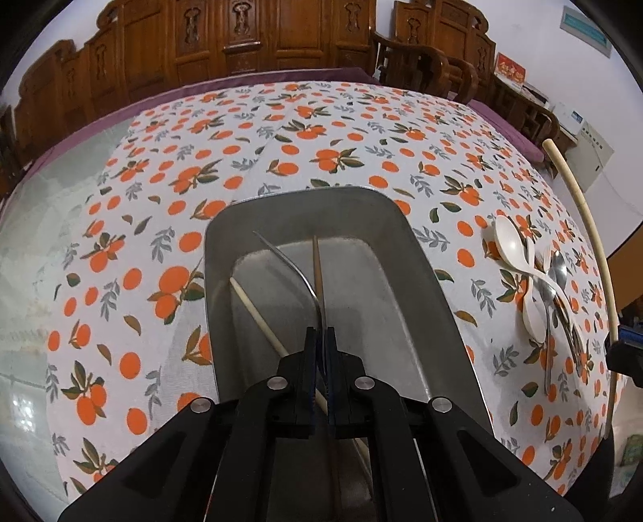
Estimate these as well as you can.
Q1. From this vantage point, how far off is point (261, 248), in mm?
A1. It's about 183 millimeters away.

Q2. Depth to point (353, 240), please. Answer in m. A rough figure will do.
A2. I'd say 0.20 meters.

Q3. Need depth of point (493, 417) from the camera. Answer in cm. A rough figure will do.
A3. It's 13 centimeters away.

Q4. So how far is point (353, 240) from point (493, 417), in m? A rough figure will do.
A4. Roughly 0.19 meters.

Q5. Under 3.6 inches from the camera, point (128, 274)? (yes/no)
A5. no

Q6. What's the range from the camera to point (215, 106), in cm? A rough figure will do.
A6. Around 33 centimeters.

